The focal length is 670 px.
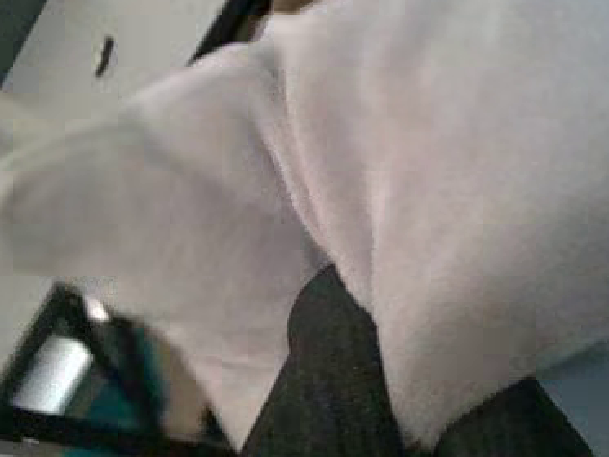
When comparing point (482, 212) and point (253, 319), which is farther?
point (253, 319)

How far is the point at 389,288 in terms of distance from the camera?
67 mm

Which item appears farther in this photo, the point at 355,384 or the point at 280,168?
the point at 280,168

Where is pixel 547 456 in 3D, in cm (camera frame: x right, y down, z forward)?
(2.2, 2.1, 5.9)

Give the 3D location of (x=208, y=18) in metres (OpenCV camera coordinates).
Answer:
(-0.084, -0.184, 0.592)

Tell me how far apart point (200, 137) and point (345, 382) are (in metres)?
0.049

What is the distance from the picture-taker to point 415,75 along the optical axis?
0.085 meters

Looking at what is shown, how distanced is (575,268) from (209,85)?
62 millimetres

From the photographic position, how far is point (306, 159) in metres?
0.088

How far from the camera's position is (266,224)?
99 millimetres

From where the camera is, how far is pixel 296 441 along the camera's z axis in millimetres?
60

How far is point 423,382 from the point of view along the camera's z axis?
6.3 cm

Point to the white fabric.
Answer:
(539, 136)

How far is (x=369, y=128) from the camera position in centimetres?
8.4

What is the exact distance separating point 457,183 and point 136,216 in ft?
0.157

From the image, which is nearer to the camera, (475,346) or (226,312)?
(475,346)

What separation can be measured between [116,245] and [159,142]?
0.016 m

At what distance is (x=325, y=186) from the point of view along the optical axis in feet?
0.274
